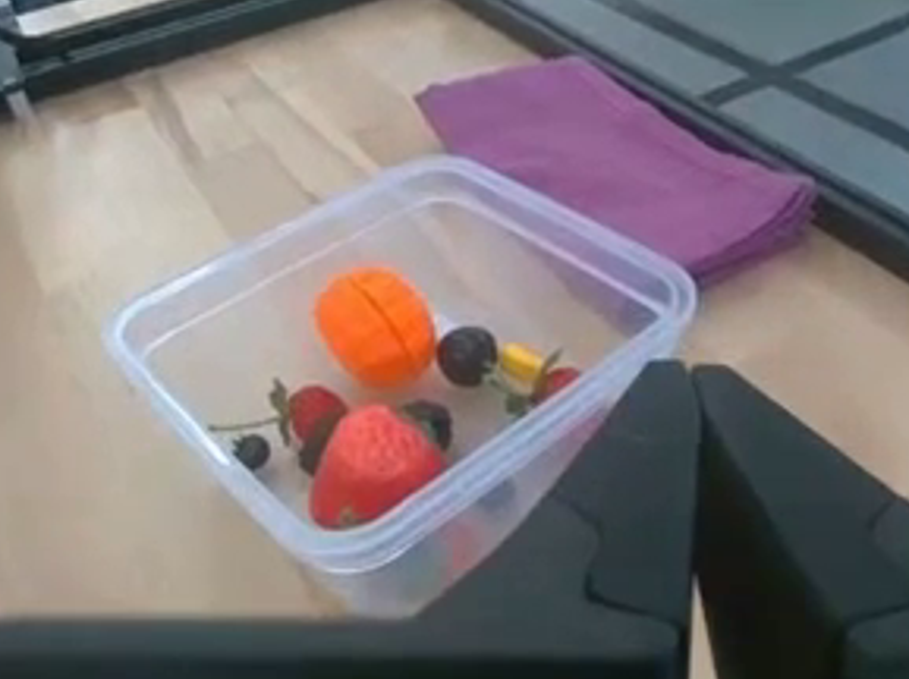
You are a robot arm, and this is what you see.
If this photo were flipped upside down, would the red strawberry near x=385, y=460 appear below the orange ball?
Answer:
no
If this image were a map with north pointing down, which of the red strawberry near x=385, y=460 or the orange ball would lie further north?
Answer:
the red strawberry
